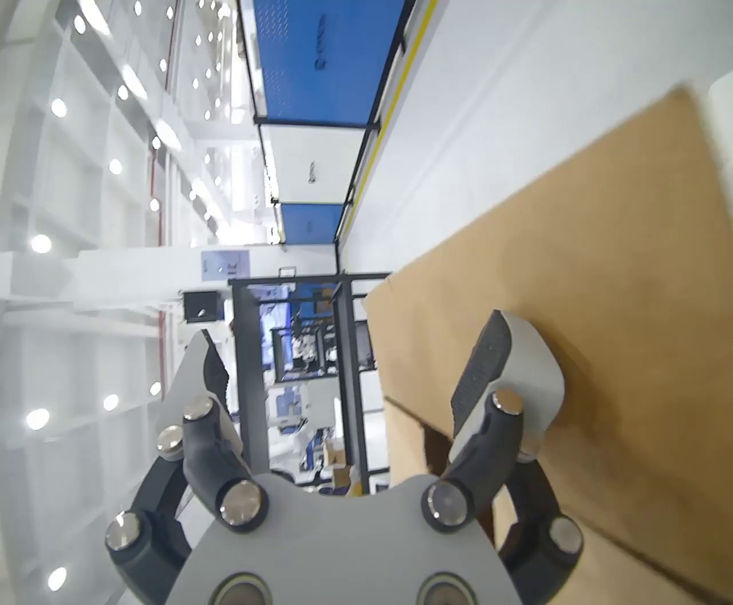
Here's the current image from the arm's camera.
In the real scene, point 595,534 and point 523,557 are separated by forty-eight millimetres, point to point.
The real-world distance between point 507,325 and point 65,454 is approximately four thousand seven hundred forty-six millimetres.
Of point 128,284 and point 523,557, the one with the larger depth is point 128,284.
For point 65,454 versus point 507,325, closer to the camera is point 507,325.
The direct distance between point 512,80 and point 426,85 works out to eight hundred eighty-four millimetres.
Of point 512,80 and point 426,85, the one nearer the lens is point 512,80.
